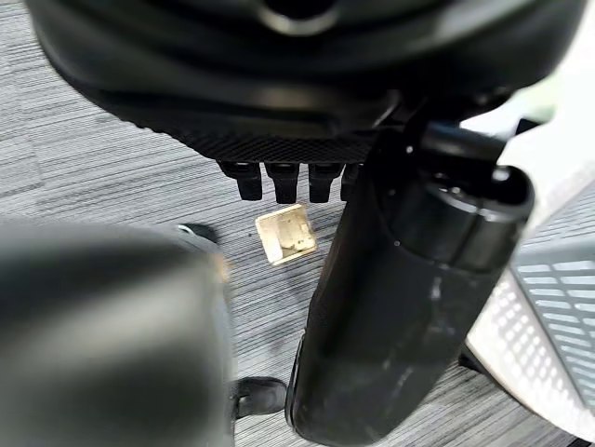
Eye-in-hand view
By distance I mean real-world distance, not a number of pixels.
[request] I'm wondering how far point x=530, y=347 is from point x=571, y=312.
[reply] 6.2 centimetres.
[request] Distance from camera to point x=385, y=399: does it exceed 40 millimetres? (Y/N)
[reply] Y.
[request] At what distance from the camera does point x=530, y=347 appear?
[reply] 30.3 centimetres.
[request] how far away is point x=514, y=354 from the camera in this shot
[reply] 29.7 centimetres.
